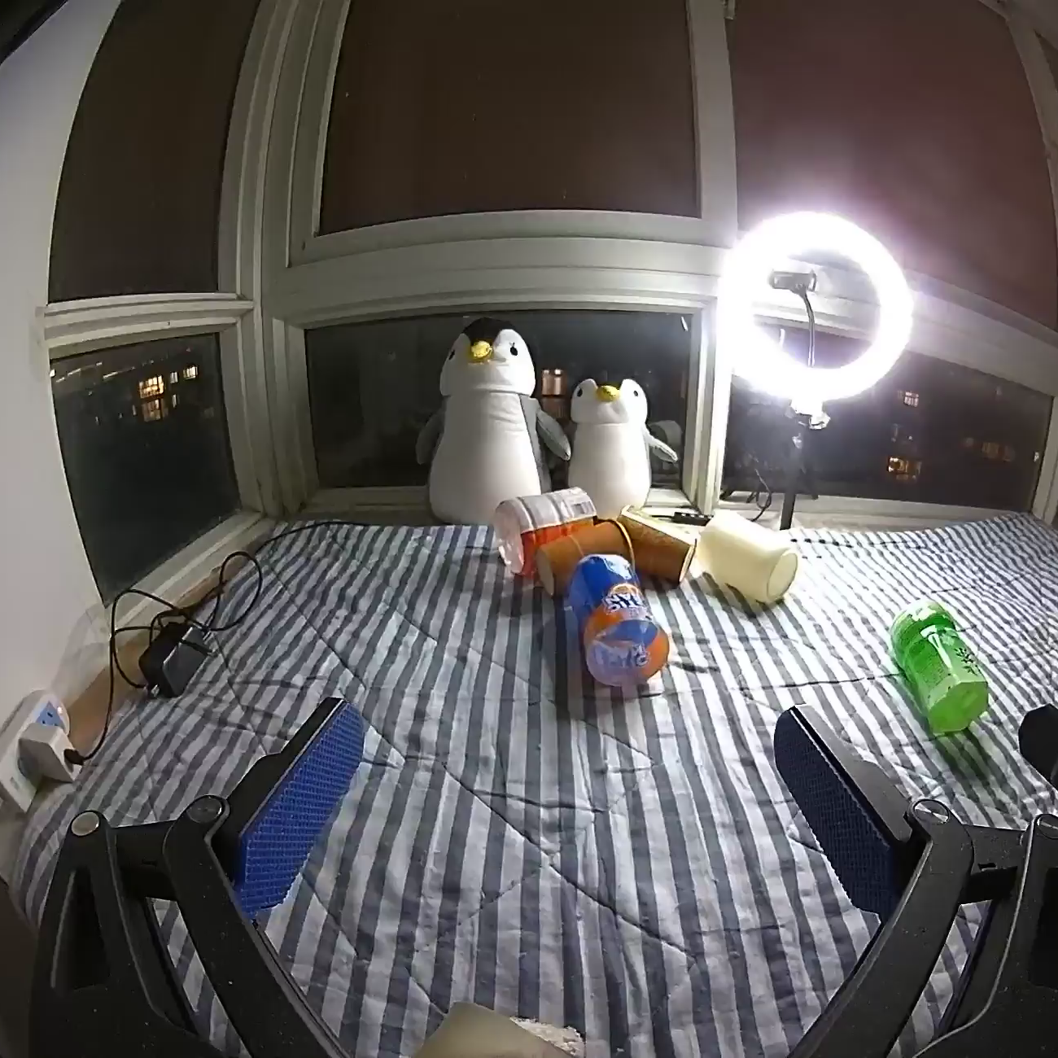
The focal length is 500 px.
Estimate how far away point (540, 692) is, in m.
0.38
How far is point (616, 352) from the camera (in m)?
0.73
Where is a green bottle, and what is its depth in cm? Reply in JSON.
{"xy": [944, 677], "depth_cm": 30.4}
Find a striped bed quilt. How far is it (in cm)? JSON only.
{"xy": [542, 842], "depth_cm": 25.7}
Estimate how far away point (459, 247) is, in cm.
60.2
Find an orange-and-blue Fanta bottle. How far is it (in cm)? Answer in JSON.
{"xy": [623, 640], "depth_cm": 37.3}
